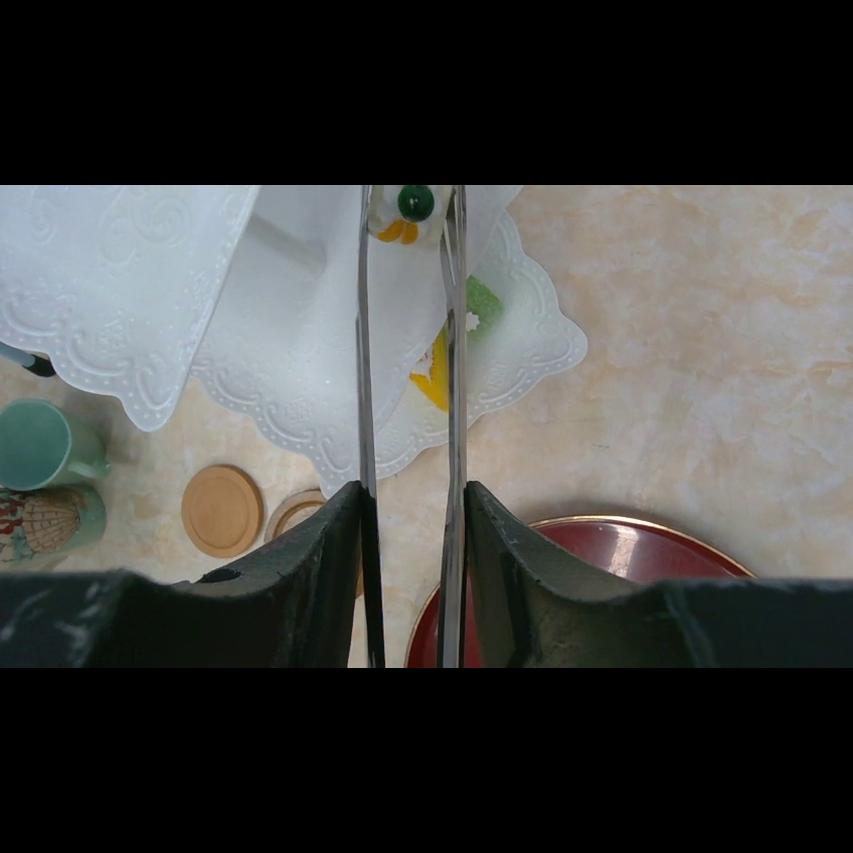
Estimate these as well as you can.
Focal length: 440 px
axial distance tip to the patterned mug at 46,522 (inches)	4.5
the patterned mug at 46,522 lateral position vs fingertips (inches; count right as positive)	-13.8
